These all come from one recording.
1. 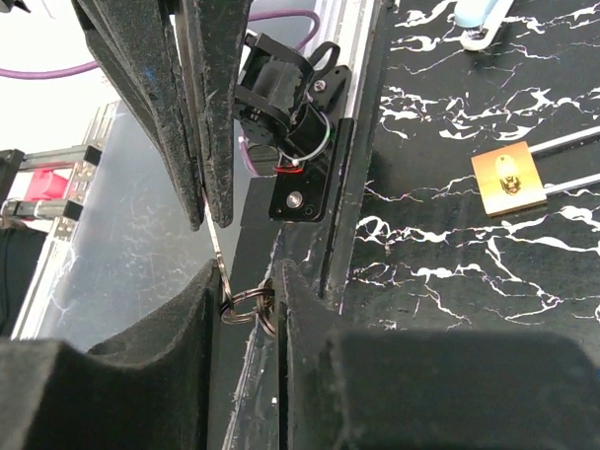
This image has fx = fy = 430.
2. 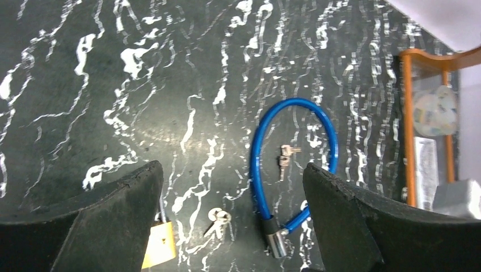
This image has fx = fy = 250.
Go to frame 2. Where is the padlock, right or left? left
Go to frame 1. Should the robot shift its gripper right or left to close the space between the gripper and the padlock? right
